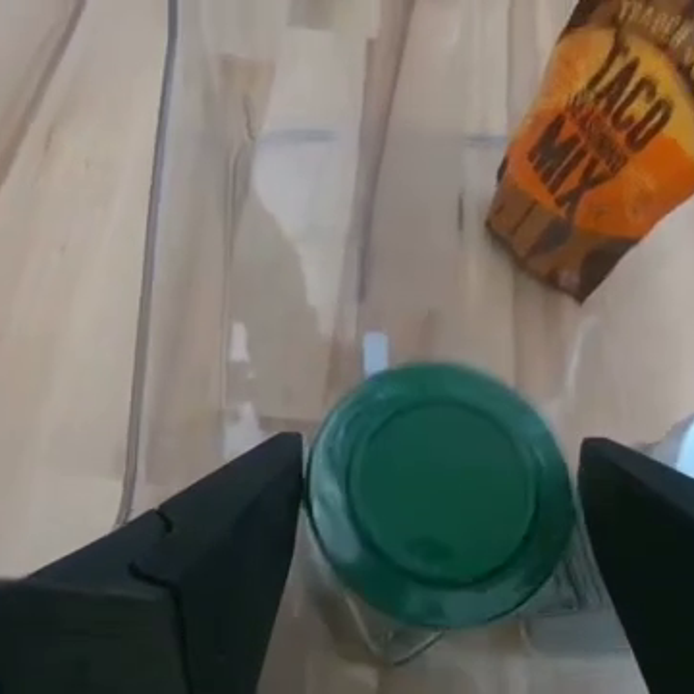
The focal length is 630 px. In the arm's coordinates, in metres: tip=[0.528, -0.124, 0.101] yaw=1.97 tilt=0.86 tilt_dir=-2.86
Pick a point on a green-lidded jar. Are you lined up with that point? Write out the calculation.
Green-lidded jar: at (438, 490)
Where the gripper would land if lowered vertically: (455, 456)
Gap right in the image: about -0.005 m
Gap up in the image: about -0.009 m
Image right, in the arm's axes = (cos(yaw), sin(yaw)) = (cos(1.97), sin(1.97)) = (-0.389, 0.921)
Image up, in the arm's axes = (-sin(yaw), cos(yaw)) = (-0.921, -0.389)
Move = gap right * image right + gap up * image up = -0.005 * (-0.389, 0.921) + (-0.009) * (-0.921, -0.389) = (0.010, -0.001) m
Goal = tip + move = (0.528, -0.124) + (0.010, -0.001) = (0.538, -0.125) m
Length of the move = sqrt(0.010^2 + (-0.001)^2) = 0.010 m
Lined up (within 0.02 m)? 0.010 < 0.02, so yes
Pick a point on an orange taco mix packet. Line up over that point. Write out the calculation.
Orange taco mix packet: at (660, 116)
Where the gripper would land if lowered vertically: (455, 456)
Gap right in the image: about 0.072 m
Gap up in the image: about 0.115 m
Image right, in the arm's axes = (cos(yaw), sin(yaw)) = (cos(1.97), sin(1.97)) = (-0.389, 0.921)
Image up, in the arm's axes = (-sin(yaw), cos(yaw)) = (-0.921, -0.389)
Move = gap right * image right + gap up * image up = 0.072 * (-0.389, 0.921) + 0.115 * (-0.921, -0.389) = (-0.134, 0.022) m
Goal = tip + move = (0.528, -0.124) + (-0.134, 0.022) = (0.394, -0.102) m
Length of the move = sqrt((-0.134)^2 + 0.022^2) = 0.136 m
Lined up already (within 0.02 m)? 0.136 >= 0.02, so no
